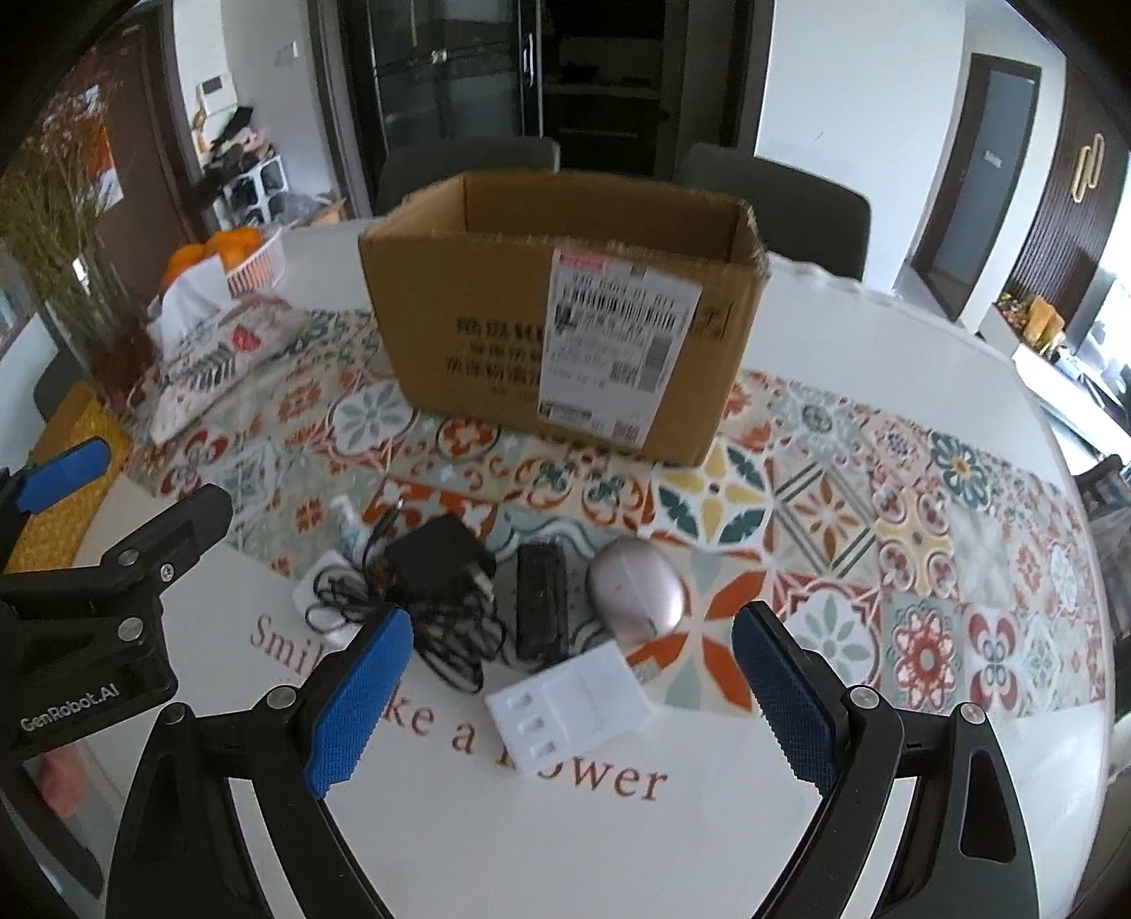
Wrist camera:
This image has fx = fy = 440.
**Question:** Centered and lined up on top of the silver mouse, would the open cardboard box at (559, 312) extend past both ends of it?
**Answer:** yes

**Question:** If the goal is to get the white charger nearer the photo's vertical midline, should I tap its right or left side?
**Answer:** left

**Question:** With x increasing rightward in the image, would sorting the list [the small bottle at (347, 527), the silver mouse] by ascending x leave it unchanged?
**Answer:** yes

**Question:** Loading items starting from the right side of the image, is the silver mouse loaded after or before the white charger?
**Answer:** before

